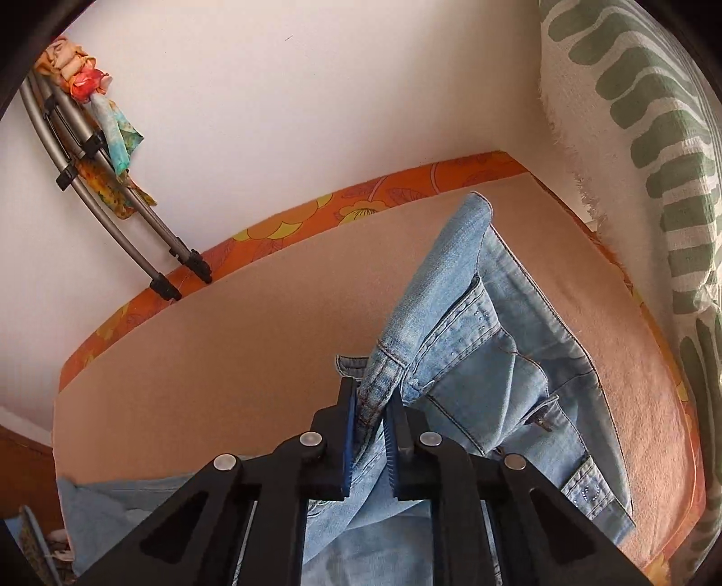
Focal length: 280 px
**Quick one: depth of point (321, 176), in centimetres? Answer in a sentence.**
Along the camera's viewing axis, point (321, 176) is 35.7 centimetres out.

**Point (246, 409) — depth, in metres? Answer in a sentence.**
The distance from the camera to point (246, 409) is 0.248 metres.

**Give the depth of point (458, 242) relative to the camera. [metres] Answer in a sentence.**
In camera coordinates, point (458, 242) has a depth of 0.109 metres.

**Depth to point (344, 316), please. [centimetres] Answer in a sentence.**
The range from the camera to point (344, 316) is 27.6 centimetres.

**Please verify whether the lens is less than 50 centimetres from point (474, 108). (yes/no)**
Yes

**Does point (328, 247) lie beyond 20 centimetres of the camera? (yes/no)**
Yes

